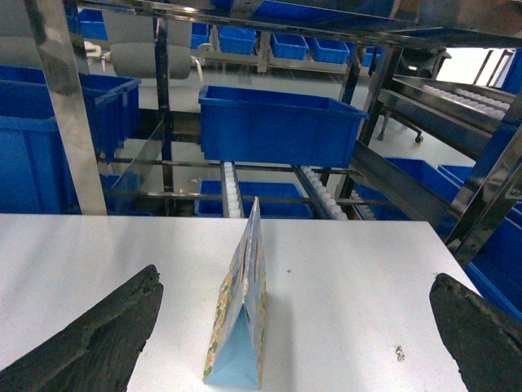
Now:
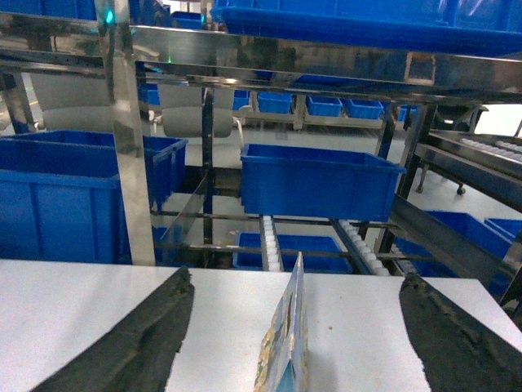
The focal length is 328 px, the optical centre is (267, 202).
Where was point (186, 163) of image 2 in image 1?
[140, 106]
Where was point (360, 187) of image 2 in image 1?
[322, 133]
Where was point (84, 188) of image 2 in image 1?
[16, 130]
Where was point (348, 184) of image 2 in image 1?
[311, 129]
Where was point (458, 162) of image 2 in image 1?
[419, 108]
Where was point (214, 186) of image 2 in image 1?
[172, 132]
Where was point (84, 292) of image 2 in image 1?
[28, 245]
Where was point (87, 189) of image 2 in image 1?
[20, 132]
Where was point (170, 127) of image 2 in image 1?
[121, 66]
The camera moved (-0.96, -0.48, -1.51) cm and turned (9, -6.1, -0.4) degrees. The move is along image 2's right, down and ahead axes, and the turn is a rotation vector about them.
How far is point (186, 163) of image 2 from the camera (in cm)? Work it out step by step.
Same point in image 1: (140, 106)
Lens distortion: small
Without the rotation = (140, 106) rotated by (-9, 6.1, 0.4) degrees = (183, 161)
Parallax in x = 183 - 186 = -3 px, too small to triangulate
Depth by eye ~ 114.8 cm
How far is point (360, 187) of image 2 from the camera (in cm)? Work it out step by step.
Same point in image 1: (322, 133)
Lens distortion: small
Without the rotation = (322, 133) rotated by (-9, 6.1, 0.4) degrees = (358, 185)
Parallax in x = 358 - 360 = -2 px, too small to triangulate
Depth by eye ~ 91.8 cm
